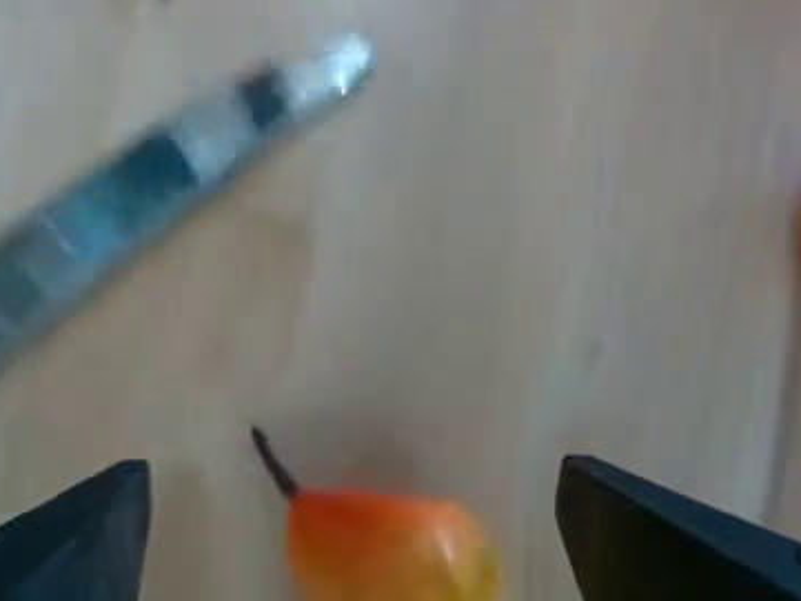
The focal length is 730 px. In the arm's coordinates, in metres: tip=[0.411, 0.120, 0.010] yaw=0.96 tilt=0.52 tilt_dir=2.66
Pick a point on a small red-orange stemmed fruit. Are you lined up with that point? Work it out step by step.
Small red-orange stemmed fruit: at (391, 555)
Going straight down, the gripper lands at: (371, 497)
Error right in the picture ~ 0.003 m
Error up in the picture ~ -0.009 m
Picture right, in the arm's axes = (cos(yaw), sin(yaw)) = (cos(0.96), sin(0.96)) = (0.574, 0.819)
Picture up, in the arm's axes = (-sin(yaw), cos(yaw)) = (-0.819, 0.574)
Move = error right * picture right + error up * picture up = 0.003 * (0.574, 0.819) + (-0.009) * (-0.819, 0.574) = (0.009, -0.003) m
Goal = tip + move = (0.411, 0.120) + (0.009, -0.003) = (0.420, 0.117) m
Distance to move = sqrt(0.009**2 + (-0.003)**2) = 0.009 m
Lined up (within 0.02 m)? 0.009 < 0.02, so yes
